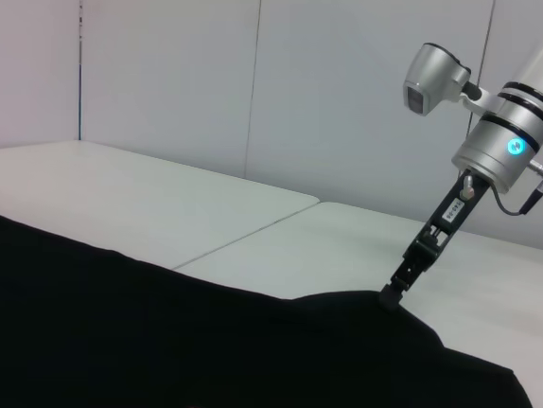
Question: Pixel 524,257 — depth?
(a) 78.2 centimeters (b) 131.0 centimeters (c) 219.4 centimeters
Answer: a

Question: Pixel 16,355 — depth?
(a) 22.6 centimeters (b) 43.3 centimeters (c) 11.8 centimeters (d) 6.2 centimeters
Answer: b

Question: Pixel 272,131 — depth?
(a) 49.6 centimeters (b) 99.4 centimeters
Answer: b

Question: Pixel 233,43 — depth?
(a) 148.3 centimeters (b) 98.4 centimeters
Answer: b

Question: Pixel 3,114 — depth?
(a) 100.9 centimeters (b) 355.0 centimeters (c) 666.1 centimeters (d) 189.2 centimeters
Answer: a

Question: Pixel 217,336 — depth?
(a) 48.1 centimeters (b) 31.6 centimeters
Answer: a

